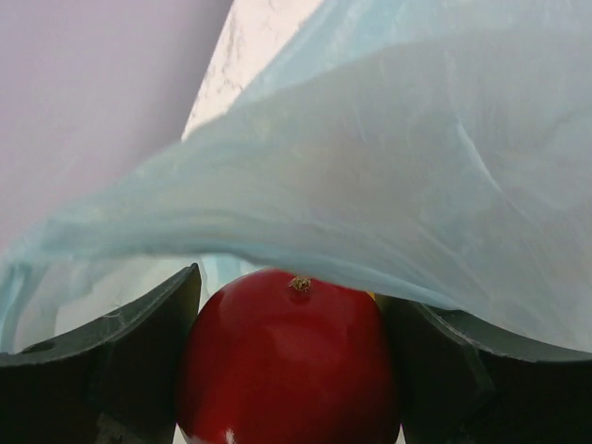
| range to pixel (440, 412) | 3.4 in |
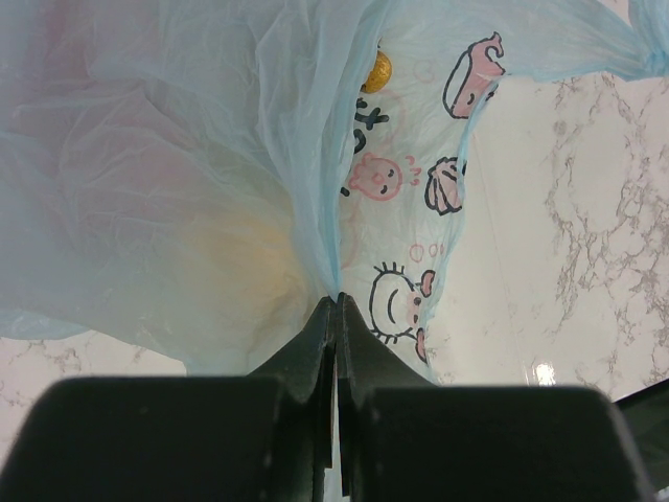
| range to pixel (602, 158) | 14.2 in |
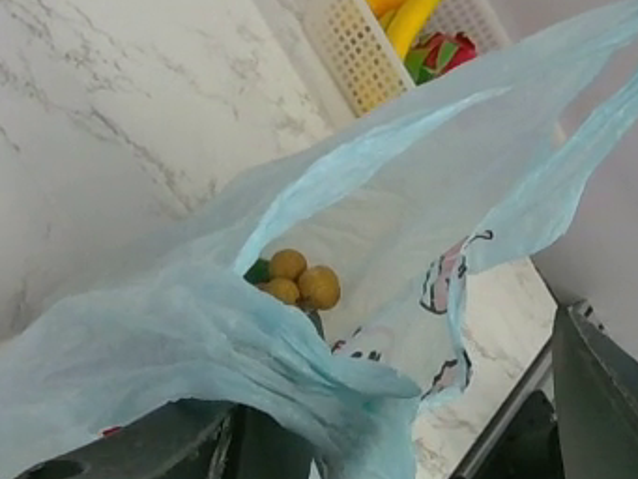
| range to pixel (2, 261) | 20.8 in |
